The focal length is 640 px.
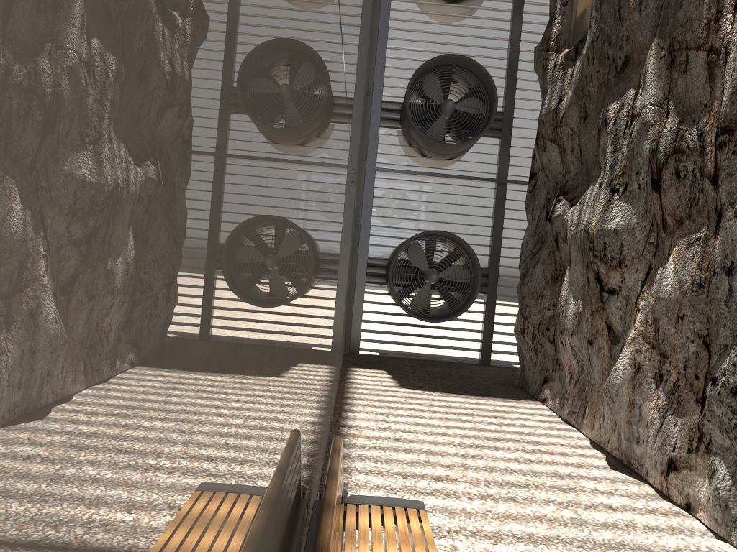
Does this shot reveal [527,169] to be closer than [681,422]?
No

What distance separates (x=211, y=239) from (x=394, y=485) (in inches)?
184

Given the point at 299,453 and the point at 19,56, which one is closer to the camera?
the point at 19,56

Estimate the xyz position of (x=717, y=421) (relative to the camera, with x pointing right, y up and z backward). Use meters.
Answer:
(2.58, -1.08, -4.72)

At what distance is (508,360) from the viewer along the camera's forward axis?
12.5 metres

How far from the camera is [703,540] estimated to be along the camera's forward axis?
4.42 meters

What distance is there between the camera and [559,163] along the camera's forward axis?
937 centimetres

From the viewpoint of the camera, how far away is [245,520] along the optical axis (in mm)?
1026

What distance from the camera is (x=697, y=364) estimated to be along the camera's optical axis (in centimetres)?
516

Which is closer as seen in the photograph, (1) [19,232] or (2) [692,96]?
(1) [19,232]

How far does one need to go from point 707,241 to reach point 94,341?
18.3 ft

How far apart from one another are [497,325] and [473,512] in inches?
323

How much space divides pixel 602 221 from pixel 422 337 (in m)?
5.93

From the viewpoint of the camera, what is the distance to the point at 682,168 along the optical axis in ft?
18.3

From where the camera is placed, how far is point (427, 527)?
309cm

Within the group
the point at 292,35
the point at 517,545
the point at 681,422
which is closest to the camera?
the point at 292,35

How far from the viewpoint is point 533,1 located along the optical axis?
12.5 metres

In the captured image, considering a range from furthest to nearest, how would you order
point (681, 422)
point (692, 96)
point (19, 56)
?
point (692, 96), point (681, 422), point (19, 56)

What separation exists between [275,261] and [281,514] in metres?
0.86

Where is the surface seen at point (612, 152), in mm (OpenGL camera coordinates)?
(2712, 1370, -7083)

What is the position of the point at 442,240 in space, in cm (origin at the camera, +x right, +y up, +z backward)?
(133, 63, -1137)

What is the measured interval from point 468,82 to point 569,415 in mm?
6254

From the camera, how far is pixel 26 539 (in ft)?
1.01
